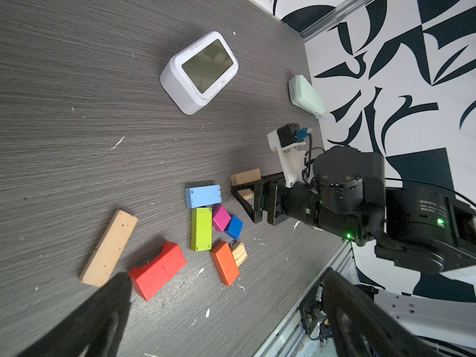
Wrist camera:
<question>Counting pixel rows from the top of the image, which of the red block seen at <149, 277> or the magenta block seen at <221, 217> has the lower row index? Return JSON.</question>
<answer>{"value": "the magenta block"}</answer>
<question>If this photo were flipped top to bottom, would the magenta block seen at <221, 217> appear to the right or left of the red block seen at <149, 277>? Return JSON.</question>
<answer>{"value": "right"}</answer>
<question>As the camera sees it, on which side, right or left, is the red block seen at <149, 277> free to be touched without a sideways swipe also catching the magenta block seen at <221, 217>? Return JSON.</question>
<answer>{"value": "left"}</answer>
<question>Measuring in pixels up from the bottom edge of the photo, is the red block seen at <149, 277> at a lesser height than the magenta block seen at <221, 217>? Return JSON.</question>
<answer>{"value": "yes"}</answer>
